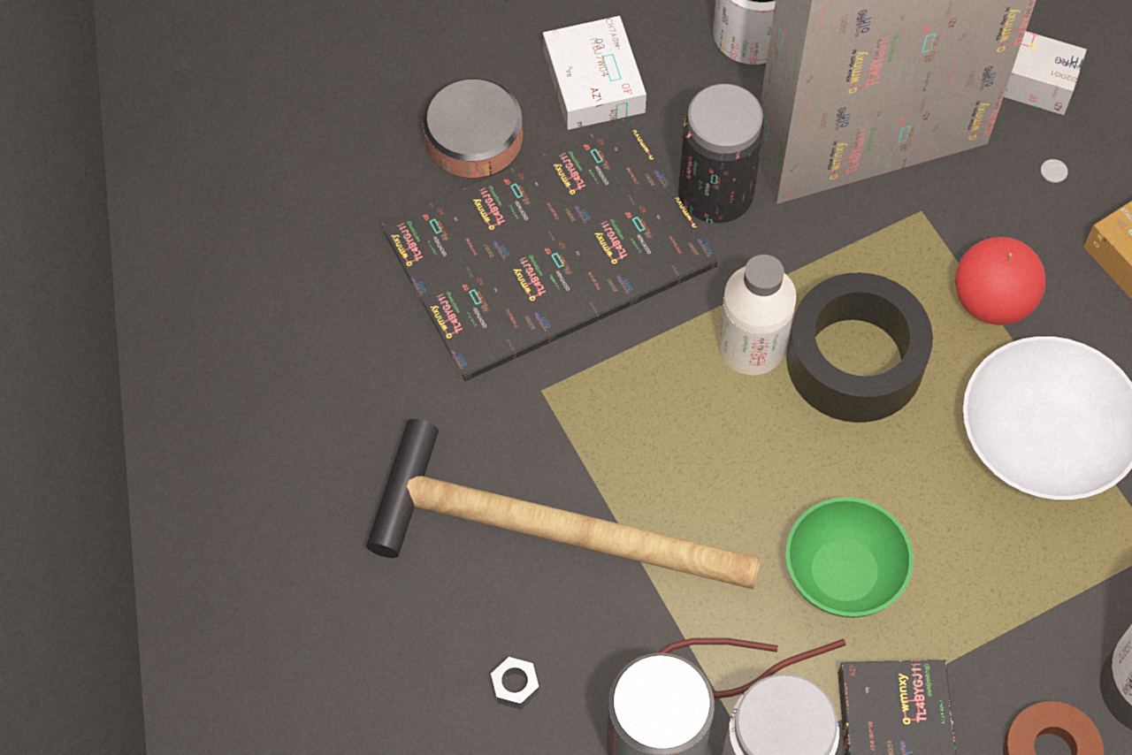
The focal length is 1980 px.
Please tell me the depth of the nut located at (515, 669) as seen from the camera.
1.50 metres
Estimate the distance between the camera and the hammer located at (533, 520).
1.54 metres
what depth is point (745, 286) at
1.54 metres
